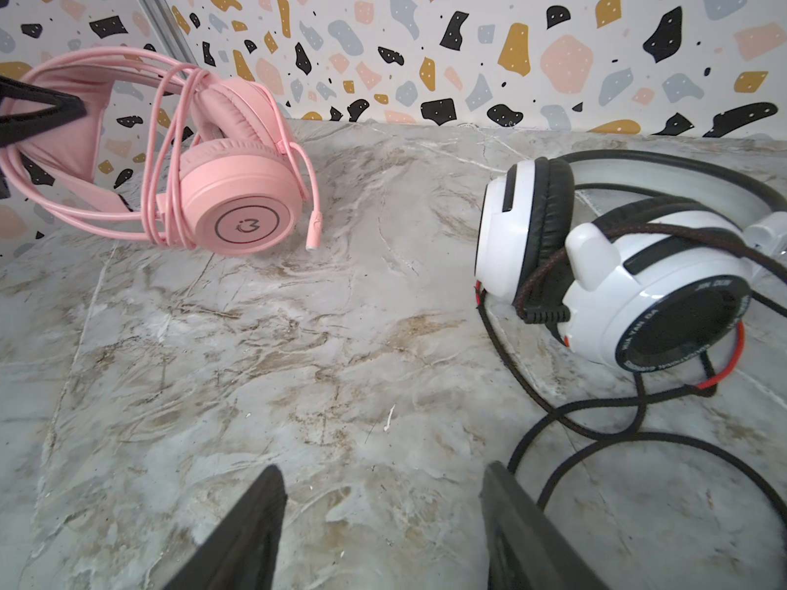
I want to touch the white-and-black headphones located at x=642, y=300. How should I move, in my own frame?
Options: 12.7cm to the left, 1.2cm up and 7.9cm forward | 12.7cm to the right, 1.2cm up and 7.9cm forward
12.7cm to the right, 1.2cm up and 7.9cm forward
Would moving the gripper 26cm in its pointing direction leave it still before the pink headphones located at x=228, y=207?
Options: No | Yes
No
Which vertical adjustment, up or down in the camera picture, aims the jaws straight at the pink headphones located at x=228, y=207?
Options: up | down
up
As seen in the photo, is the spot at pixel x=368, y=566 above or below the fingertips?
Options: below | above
below
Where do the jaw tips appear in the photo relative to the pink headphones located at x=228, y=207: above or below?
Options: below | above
below
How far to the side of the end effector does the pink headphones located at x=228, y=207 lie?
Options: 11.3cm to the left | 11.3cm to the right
11.3cm to the left
